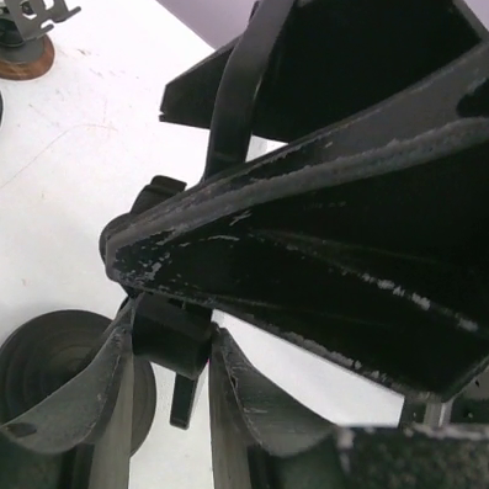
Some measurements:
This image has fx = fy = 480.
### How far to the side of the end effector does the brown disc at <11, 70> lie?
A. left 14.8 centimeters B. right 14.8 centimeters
A. left 14.8 centimeters

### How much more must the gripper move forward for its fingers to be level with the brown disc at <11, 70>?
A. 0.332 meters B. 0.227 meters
A. 0.332 meters

